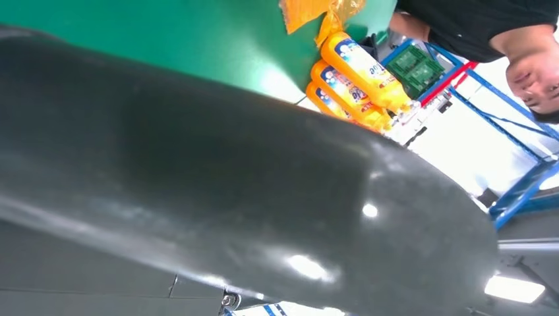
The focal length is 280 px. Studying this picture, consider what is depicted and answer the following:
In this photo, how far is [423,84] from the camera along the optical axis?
241.9 centimetres

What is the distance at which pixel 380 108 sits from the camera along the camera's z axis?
0.703m

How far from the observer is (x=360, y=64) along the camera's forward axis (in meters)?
0.677

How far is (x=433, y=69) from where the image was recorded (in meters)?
2.433

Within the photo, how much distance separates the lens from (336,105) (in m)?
0.777

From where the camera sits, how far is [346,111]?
29.91 inches

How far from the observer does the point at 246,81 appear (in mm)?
600
